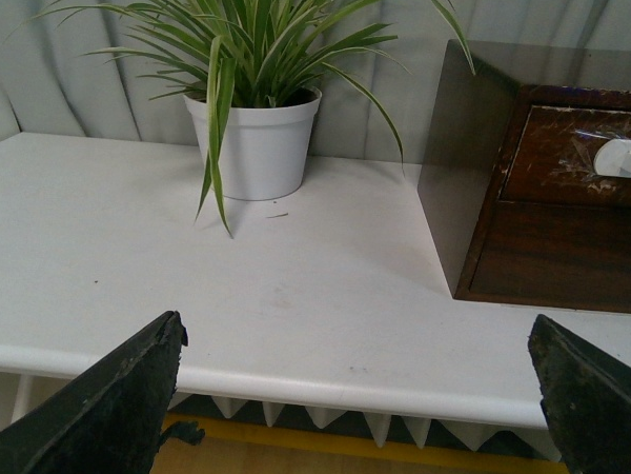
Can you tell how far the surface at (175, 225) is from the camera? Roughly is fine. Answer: 51cm
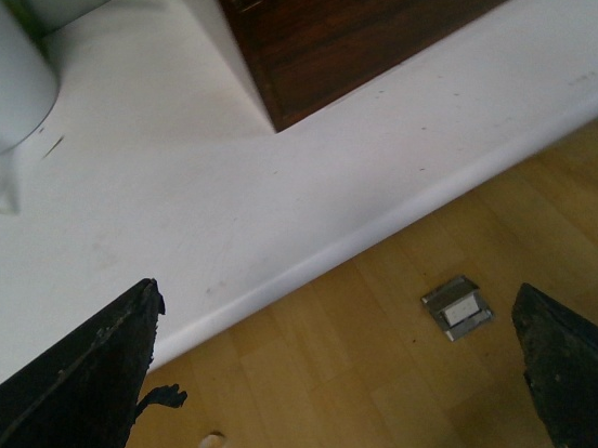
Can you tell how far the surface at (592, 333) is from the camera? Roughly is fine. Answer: 8cm
